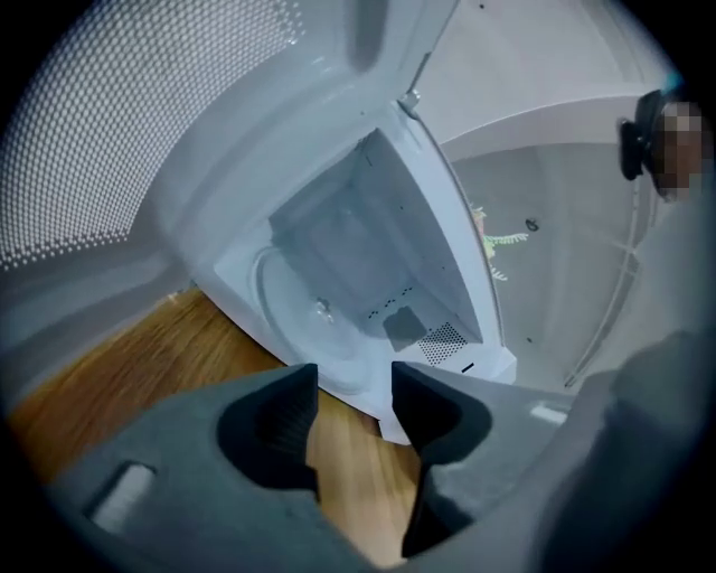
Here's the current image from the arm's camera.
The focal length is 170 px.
the surface at (x=416, y=162) distance to camera: 10.4cm
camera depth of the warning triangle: Warning triangle not found
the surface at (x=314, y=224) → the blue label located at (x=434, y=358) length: Not found
the turntable plate depth from viewpoint: 20.0cm
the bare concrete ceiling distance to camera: Not in this picture
